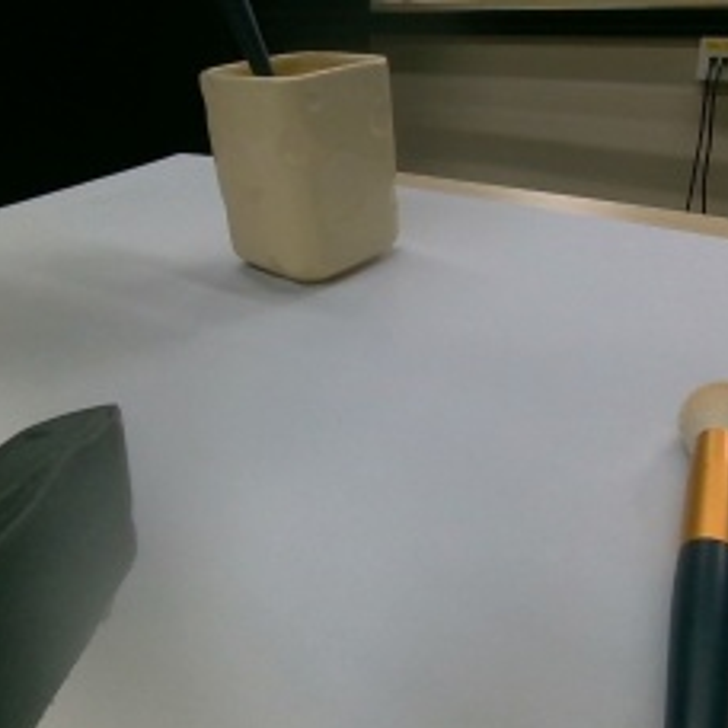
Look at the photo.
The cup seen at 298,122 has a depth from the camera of 336 millimetres.
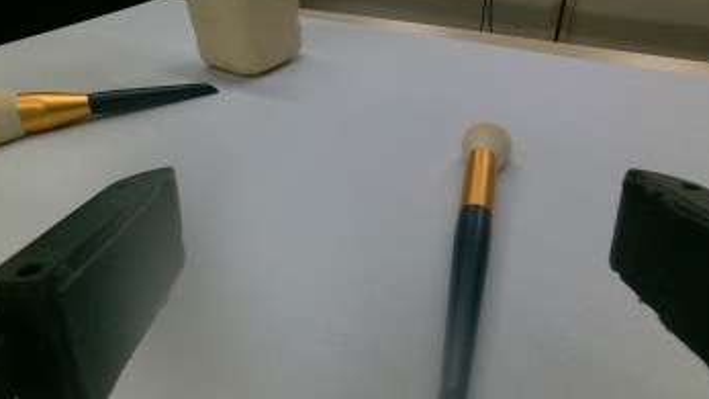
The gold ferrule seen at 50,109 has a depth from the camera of 327 millimetres.
